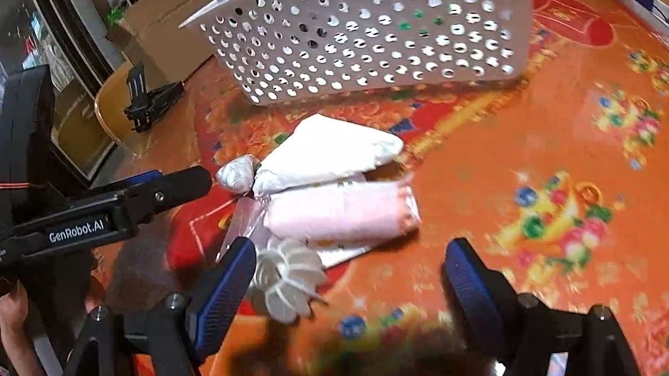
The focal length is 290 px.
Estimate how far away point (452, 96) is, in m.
0.215
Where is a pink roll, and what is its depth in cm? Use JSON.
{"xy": [381, 212], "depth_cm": 13.1}
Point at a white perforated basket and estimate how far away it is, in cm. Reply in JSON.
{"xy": [425, 2], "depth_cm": 15.6}
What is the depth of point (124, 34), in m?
0.379
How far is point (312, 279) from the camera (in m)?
0.126
